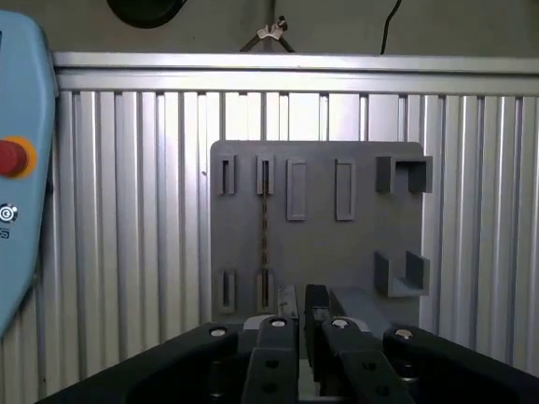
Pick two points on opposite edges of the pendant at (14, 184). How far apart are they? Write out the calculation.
Physical size ≈ 26.5 cm
Edges: (14, 12), (14, 313)
Apparent size = 313 − 12 = 301 px
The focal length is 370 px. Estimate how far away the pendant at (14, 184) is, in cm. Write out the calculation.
Depth = focal length × physical size / apparent size = 370 × 26.5 / 301 = 32.6 cm
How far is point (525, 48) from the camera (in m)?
1.199
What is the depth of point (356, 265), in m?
0.363
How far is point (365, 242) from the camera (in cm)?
36.2
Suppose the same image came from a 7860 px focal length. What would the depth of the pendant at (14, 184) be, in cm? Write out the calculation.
Depth = focal length × physical size / apparent size = 7860 × 26.5 / 301 = 692.0 cm
